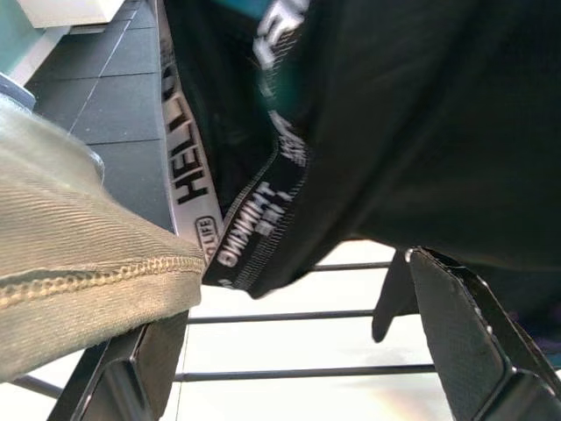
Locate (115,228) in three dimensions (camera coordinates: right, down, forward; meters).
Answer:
(-0.037, 0.004, 0.077)

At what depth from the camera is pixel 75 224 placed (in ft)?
0.23

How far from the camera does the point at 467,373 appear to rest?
7.6 centimetres

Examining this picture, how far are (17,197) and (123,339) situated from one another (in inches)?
1.49

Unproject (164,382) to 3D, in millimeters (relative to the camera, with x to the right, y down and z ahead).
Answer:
(-27, 39, 81)

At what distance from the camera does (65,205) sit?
7.3 centimetres

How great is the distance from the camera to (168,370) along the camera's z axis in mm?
83

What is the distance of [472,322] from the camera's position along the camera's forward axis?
0.247ft

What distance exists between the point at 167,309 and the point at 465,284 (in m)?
0.07

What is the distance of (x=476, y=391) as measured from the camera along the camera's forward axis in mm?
73

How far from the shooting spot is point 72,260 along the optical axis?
0.214 ft

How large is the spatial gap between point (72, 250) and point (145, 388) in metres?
0.03

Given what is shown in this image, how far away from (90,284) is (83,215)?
0.02 m

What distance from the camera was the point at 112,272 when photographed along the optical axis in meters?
0.07

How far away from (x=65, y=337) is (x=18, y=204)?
3.1 cm

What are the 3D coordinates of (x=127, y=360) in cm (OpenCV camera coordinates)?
(-3.0, 2.9, 6.8)

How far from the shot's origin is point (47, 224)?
0.224ft
